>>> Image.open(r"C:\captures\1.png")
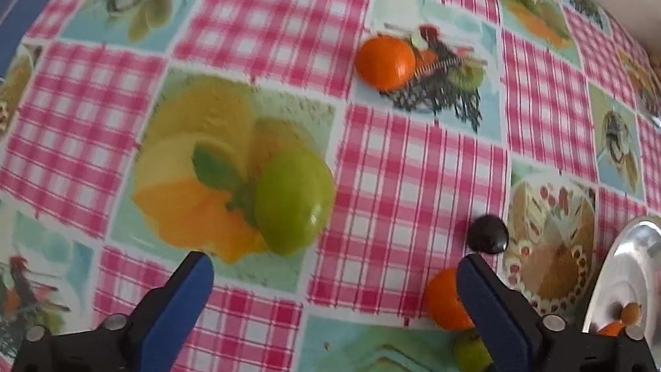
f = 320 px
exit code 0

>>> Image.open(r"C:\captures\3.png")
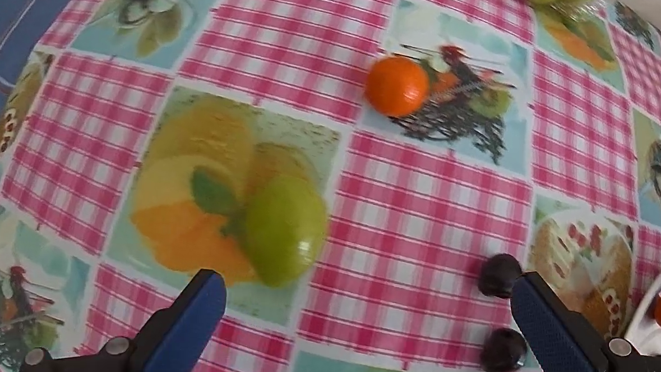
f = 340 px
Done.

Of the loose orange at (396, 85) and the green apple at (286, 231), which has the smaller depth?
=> The green apple
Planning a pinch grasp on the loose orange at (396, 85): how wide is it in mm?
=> 36 mm
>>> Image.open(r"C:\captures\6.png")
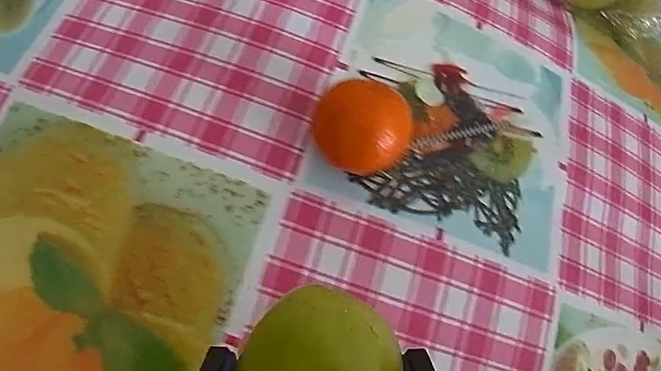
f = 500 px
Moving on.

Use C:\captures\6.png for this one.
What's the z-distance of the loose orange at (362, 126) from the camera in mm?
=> 168 mm
